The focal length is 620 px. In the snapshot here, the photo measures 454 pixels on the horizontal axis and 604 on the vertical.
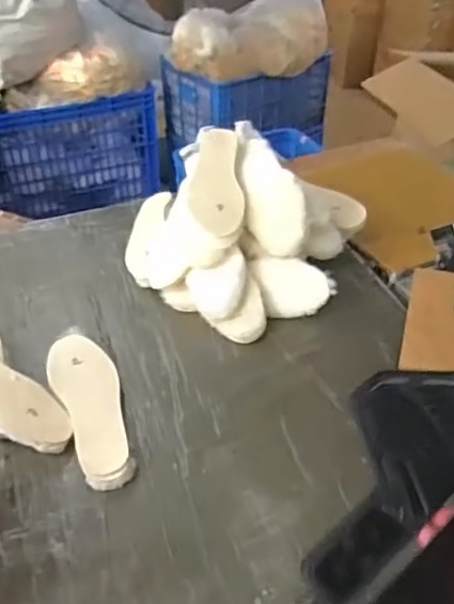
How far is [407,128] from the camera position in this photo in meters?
1.654

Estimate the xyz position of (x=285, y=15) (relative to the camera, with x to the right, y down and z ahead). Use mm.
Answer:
(204, -993, 2230)

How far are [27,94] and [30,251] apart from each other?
1308 millimetres

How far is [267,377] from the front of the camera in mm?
864

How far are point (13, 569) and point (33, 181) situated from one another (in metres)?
1.903

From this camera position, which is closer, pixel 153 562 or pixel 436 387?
pixel 436 387

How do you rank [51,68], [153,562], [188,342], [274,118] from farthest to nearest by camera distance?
1. [274,118]
2. [51,68]
3. [188,342]
4. [153,562]

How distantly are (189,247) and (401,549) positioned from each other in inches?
25.09

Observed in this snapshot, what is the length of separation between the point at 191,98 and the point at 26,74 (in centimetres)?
57.7

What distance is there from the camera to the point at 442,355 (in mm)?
825

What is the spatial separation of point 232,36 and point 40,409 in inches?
66.39

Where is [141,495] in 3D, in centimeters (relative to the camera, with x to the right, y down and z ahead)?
(-10.4, 23.6, 73.2)

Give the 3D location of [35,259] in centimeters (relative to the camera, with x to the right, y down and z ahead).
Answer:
(-33.8, -7.3, 110.0)

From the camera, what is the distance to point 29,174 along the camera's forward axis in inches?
91.29

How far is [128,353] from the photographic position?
0.911 m

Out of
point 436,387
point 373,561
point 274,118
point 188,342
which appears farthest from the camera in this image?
point 274,118

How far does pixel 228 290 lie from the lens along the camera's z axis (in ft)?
3.010

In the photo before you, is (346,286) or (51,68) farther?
(51,68)

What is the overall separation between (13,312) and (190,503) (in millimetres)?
469

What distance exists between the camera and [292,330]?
93.4cm

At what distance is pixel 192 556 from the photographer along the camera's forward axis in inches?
26.39

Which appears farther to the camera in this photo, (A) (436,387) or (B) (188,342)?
(B) (188,342)

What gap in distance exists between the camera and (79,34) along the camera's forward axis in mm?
2285
